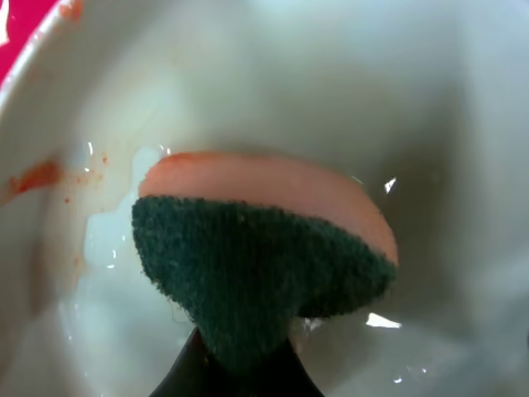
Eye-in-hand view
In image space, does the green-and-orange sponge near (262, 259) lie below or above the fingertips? above
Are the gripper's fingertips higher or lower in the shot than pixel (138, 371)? higher
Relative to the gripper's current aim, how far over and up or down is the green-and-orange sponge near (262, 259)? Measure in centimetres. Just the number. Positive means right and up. (0.5, 3.1)
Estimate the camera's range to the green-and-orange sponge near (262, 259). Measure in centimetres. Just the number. 7.0
